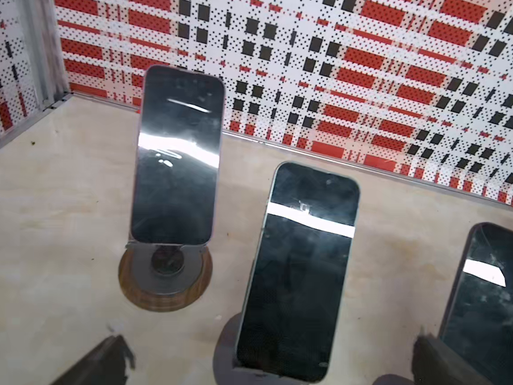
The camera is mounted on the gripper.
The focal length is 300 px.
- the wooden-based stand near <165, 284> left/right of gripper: left
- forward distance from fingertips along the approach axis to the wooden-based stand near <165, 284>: 6.5 inches
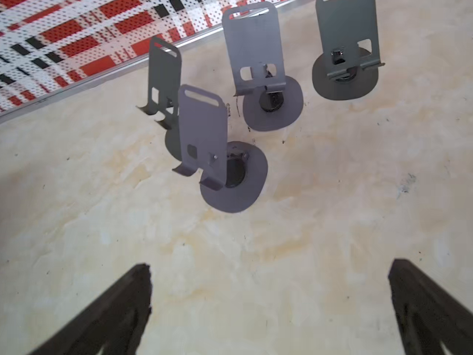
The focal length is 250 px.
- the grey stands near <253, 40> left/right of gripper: left
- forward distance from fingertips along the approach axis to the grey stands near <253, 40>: 8.4 inches
